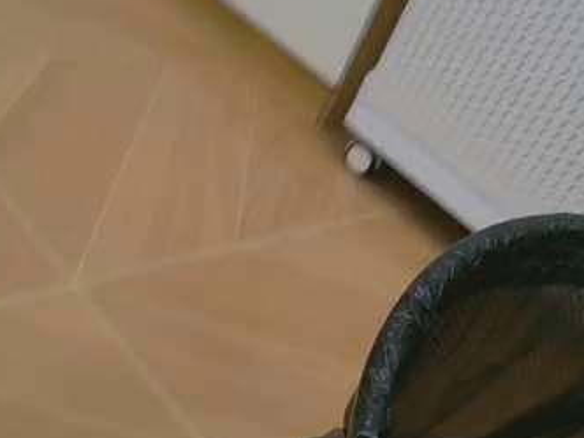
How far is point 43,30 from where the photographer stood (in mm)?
1010

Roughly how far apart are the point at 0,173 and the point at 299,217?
347 millimetres

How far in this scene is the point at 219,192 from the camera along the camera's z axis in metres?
0.849

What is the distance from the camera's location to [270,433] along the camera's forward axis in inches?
22.49

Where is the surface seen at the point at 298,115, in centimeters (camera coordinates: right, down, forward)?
(1.1, -16.2, 112.1)

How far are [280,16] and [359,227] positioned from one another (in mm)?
394

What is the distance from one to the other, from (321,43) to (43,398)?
2.361ft

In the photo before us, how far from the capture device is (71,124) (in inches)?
33.17

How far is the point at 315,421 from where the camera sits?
60.4 cm

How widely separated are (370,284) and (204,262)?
0.679ft

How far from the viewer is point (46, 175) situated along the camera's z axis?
0.742 m

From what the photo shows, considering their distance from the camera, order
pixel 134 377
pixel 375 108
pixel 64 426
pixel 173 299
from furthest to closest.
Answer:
pixel 375 108, pixel 173 299, pixel 134 377, pixel 64 426

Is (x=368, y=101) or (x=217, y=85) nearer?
(x=368, y=101)

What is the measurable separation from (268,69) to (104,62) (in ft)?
0.929

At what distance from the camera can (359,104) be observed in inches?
39.63

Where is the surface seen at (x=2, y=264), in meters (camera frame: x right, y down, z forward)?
(-0.251, 0.041, 0.610)

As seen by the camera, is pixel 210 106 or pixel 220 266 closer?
pixel 220 266

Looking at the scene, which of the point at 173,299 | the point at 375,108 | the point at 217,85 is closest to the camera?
the point at 173,299

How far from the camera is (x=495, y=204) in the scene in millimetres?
886

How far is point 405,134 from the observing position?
961 mm

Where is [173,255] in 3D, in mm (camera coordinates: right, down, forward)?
(-121, 39, 716)

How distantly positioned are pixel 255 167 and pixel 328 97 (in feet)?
0.746
